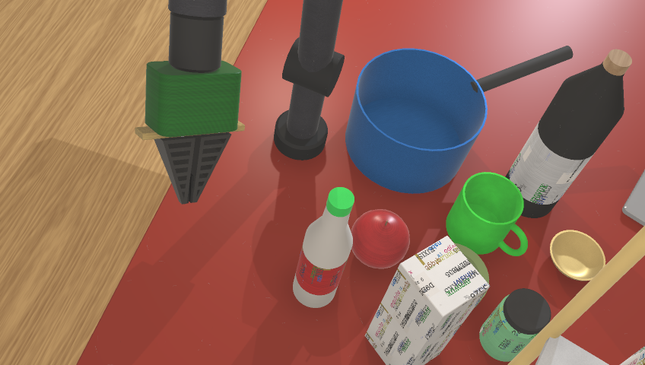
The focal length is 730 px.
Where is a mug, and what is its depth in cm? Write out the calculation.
Position in the image: (490, 206)
Edge pixels: (486, 172), (486, 253)
Apparent size = 253 - 172 = 81 px
Actual size ≈ 12.0 cm
Depth = focal length × actual size / apparent size = 730 × 12.0 / 81 = 108.1 cm
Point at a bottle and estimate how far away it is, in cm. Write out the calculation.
Position in the image: (570, 134)
Edge pixels: (544, 112), (595, 150)
Apparent size = √((595 - 544)² + (150 - 112)²) = 64 px
Actual size ≈ 8.6 cm
Depth = focal length × actual size / apparent size = 730 × 8.6 / 64 = 98.1 cm
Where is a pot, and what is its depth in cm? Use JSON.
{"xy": [422, 115], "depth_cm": 121.9}
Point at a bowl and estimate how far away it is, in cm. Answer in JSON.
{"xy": [576, 255], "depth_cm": 110.7}
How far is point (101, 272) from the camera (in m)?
2.01
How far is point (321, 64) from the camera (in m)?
0.98
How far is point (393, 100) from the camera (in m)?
1.23
